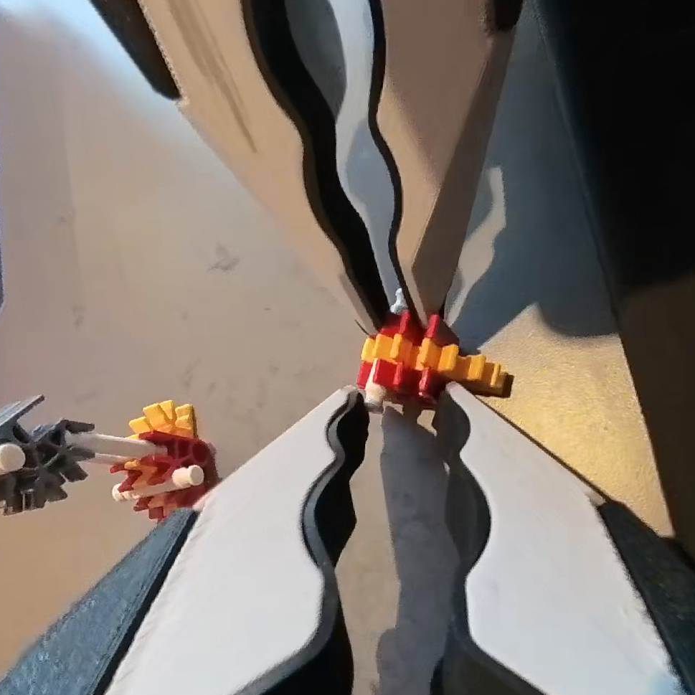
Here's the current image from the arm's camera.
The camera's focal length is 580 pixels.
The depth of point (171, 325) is 21.8 centimeters.
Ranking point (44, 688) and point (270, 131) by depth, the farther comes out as point (270, 131).
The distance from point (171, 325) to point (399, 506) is 11.1 centimeters.
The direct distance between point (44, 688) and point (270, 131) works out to 10.1 centimeters.
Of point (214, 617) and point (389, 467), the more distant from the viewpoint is point (389, 467).
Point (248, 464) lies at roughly 10.3 centimeters from the camera.
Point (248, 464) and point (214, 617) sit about 3.4 centimeters from each other.
